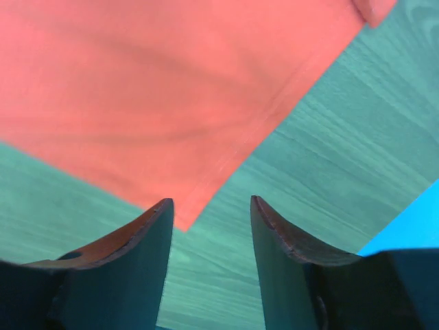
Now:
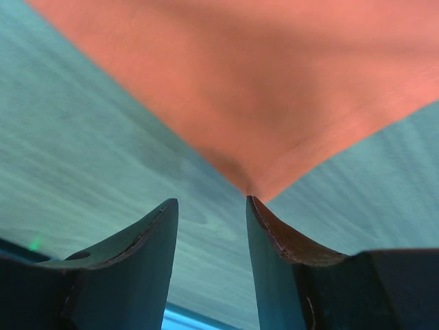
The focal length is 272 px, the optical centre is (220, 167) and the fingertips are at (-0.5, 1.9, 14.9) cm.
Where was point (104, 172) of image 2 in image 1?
[89, 233]
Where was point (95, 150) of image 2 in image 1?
[81, 221]
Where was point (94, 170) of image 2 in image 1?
[82, 232]
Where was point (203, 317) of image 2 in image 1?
out of view
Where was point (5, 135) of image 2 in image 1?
[27, 223]
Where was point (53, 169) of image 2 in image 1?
[59, 237]
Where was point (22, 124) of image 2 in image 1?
[35, 214]
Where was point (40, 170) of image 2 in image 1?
[50, 239]
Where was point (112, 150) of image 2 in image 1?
[90, 217]
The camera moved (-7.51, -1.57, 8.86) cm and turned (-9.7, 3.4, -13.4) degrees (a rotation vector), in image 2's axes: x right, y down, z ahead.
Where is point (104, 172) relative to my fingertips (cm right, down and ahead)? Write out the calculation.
Match in image 1: (89, 233)
Lens distortion: small
Corrected for the turn = (89, 233) rotated by (9.7, -3.4, 13.4) degrees = (64, 153)
Shift in x = 64 - 104 = -40 px
Pixels from centre = 64 - 220 = -156 px
Depth = (focal length * move right - pixels from centre * move ahead) / shift = (272 * (-7.51) - (-156) * 8.86) / (-40) = (-2042.72 - (-1382.16)) / (-40) = -660.56 / (-40) = 16.5 cm
Right of the camera = (x - centre x) * depth / focal length = (104 - 220) * 16.5 / 272 = -7.0 cm
Down from the camera = (y - centre y) * depth / focal length = (172 - 167) * 16.5 / 272 = 0.3 cm
Offset = (right, down, depth) - fingertips = (-7.0, 0.3, 16.5) - (-0.5, 1.9, 14.9) = (-6.5, -1.6, 1.6) cm
Is that point where the fingertips would close? no
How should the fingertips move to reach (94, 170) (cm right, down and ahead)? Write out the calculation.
Match in image 1: (82, 232)
Lens distortion: small
Corrected for the turn = (82, 232) rotated by (9.7, -3.4, 13.4) degrees = (57, 151)
Shift in x = 57 - 94 = -37 px
Pixels from centre = 57 - 220 = -163 px
Depth = (focal length * move right - pixels from centre * move ahead) / shift = (272 * (-7.51) - (-163) * 8.86) / (-37) = (-2042.72 - (-1444.18)) / (-37) = -598.54 / (-37) = 16.2 cm
Right of the camera = (x - centre x) * depth / focal length = (94 - 220) * 16.2 / 272 = -7.5 cm
Down from the camera = (y - centre y) * depth / focal length = (170 - 167) * 16.2 / 272 = 0.2 cm
Offset = (right, down, depth) - fingertips = (-7.5, 0.2, 16.2) - (-0.5, 1.9, 14.9) = (-7.0, -1.7, 1.3) cm
Is that point where the fingertips would close? no
